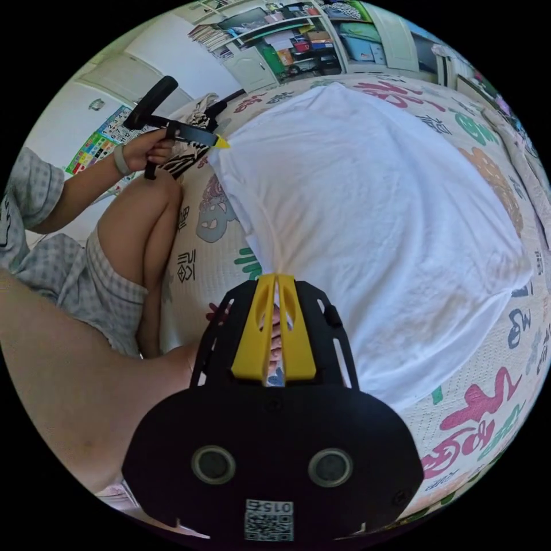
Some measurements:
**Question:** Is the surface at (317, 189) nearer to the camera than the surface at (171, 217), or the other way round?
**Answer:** The surface at (317, 189)

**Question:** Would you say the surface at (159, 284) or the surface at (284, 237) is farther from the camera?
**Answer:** The surface at (159, 284)

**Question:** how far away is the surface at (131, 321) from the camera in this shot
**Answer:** Approx. 25.4 centimeters

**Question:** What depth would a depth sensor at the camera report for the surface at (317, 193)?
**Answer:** Approx. 17.0 centimeters

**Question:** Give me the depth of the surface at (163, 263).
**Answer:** Approx. 31.2 centimeters

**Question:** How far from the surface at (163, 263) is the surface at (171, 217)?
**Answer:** Approx. 10.3 centimeters

